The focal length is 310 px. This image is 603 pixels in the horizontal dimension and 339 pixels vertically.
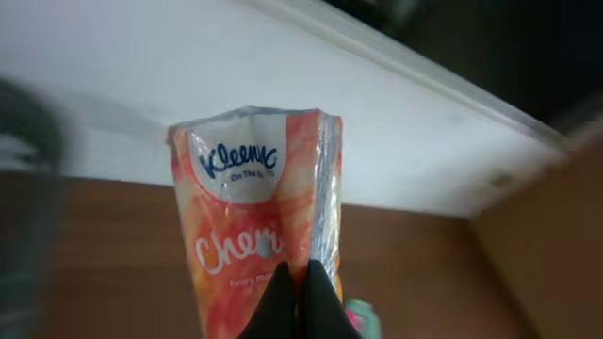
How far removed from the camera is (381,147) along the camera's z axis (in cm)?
65.4

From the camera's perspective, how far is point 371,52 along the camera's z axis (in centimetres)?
45.2

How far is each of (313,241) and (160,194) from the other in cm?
52.3

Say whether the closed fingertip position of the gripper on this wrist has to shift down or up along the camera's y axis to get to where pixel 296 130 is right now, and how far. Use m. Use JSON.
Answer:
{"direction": "up", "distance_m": 0.045}

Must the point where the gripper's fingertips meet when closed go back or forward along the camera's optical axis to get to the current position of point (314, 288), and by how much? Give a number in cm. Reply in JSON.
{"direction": "back", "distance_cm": 1.8}

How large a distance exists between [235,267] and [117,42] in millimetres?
364

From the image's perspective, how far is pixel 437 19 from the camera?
1.709ft

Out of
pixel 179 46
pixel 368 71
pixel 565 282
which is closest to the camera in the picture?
pixel 179 46

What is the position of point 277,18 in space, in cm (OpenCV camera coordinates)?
(-3.1, -18.7, 37.5)

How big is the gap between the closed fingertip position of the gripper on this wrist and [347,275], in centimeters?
60.0

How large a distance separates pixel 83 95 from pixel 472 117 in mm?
694

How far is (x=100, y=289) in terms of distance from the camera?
1.350 feet

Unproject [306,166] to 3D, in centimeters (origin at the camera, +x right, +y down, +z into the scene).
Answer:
(0.1, -0.1, 8.7)

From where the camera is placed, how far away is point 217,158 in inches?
3.56

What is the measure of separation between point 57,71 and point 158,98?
113 millimetres

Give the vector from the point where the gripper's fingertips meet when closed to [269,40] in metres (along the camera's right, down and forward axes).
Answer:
(-0.041, -0.202, 0.301)

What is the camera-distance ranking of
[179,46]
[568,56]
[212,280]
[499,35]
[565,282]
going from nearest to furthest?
[212,280] → [179,46] → [499,35] → [568,56] → [565,282]

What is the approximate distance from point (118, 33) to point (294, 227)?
14.51 inches

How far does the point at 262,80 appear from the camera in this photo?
1.447 ft

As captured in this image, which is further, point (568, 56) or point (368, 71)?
point (568, 56)

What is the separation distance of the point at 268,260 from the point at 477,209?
1.186 m

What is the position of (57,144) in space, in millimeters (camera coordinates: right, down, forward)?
(-356, -37, 440)

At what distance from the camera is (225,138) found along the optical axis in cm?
8.9

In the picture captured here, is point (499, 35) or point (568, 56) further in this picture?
point (568, 56)

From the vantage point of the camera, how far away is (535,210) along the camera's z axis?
0.944 metres

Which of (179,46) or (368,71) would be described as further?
(368,71)

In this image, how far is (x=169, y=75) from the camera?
399 millimetres
